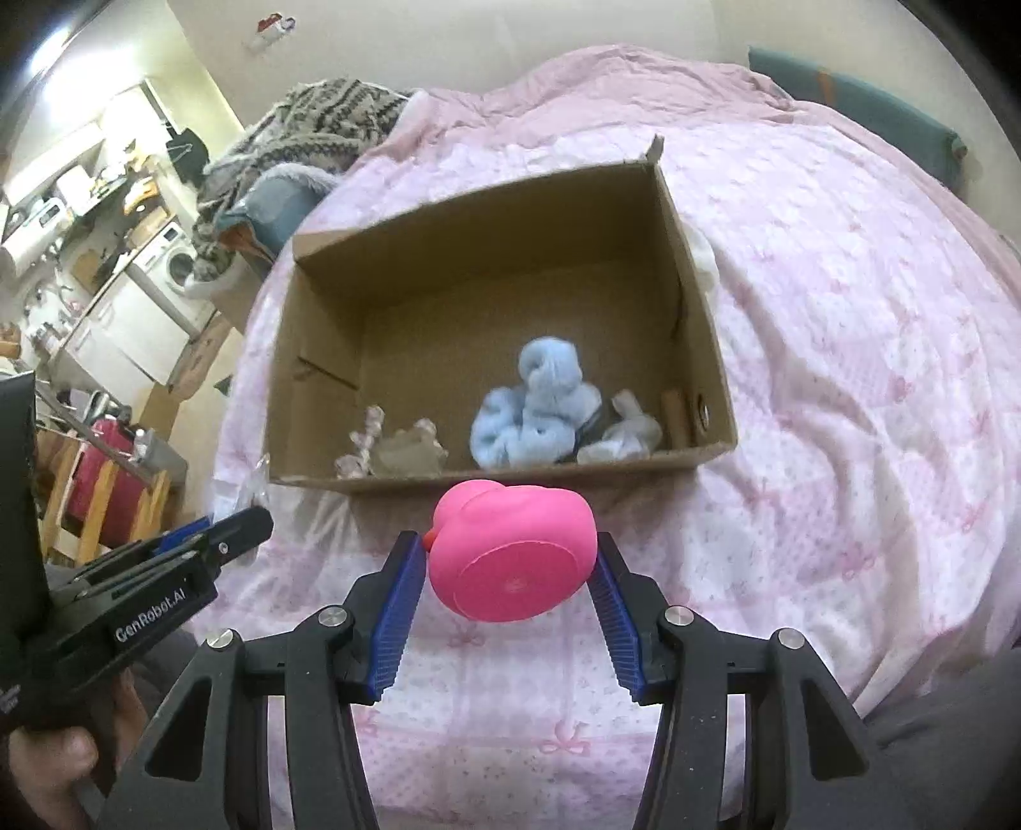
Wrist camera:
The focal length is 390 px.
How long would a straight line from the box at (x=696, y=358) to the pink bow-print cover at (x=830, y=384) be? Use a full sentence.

From the box to the pink bow-print cover it is 14.9 cm.

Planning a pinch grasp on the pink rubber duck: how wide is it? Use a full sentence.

Measured across, the pink rubber duck comes to 4.3 cm.

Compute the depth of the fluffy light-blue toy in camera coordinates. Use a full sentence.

The camera sees the fluffy light-blue toy at a depth of 22.0 cm.

